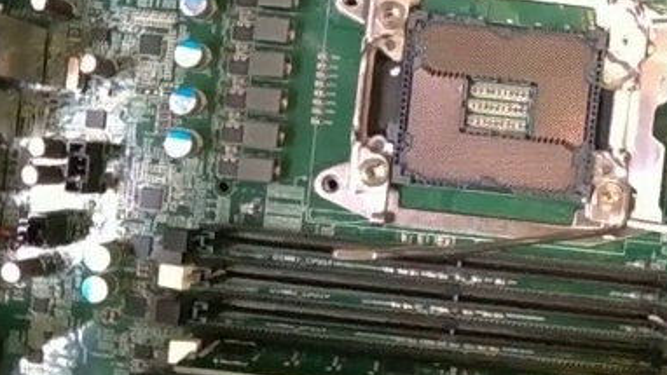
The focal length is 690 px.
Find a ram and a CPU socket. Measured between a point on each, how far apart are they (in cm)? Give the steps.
Ram: at (432, 370), depth ≈ 19.5 cm
CPU socket: at (493, 107), depth ≈ 20.7 cm
Offset across the image ≈ 7.8 cm
Depth offset = 20.7 − 19.5 = 1.2 cm
Straight-line distance = √(offset across the image² + depth offset²) = √(7.8² + 1.2²) = 7.9 cm
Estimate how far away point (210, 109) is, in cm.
20.8
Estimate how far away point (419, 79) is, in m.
0.206
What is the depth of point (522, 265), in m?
0.205
